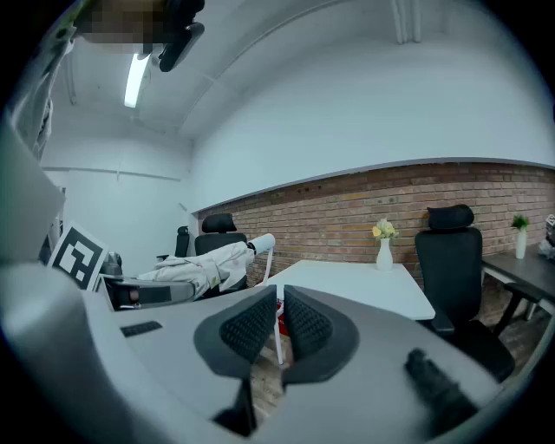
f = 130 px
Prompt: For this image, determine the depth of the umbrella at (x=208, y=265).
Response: 18.5 cm

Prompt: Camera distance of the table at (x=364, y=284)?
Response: 56.7 cm

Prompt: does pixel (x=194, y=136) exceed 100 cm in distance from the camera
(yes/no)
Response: Yes

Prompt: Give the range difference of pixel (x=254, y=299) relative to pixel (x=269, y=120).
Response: -114.3 cm

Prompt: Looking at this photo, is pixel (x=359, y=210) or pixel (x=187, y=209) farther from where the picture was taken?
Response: Pixel (x=187, y=209)

